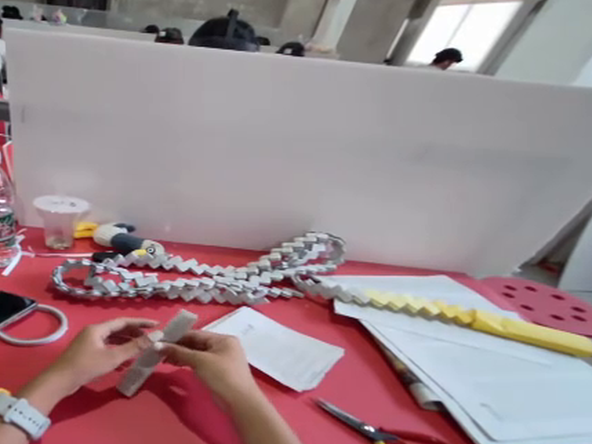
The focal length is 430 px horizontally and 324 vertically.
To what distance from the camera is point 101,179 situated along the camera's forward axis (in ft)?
2.239

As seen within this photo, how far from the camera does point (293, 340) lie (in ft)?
1.854

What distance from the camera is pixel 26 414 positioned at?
0.281 m

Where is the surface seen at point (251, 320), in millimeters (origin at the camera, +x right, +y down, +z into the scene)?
(-54, 173, 583)

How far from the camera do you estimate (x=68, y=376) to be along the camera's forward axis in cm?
32.8

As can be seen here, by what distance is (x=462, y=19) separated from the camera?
18.766 ft

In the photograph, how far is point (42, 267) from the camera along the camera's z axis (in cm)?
56.9

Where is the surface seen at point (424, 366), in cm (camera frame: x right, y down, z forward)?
(14.7, 23.3, 59.2)

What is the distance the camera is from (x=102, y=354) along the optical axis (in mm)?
357

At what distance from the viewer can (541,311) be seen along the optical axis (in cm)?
149.7

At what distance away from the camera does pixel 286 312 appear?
0.646 m

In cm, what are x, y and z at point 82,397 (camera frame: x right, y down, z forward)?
(-20.2, 23.3, 37.0)
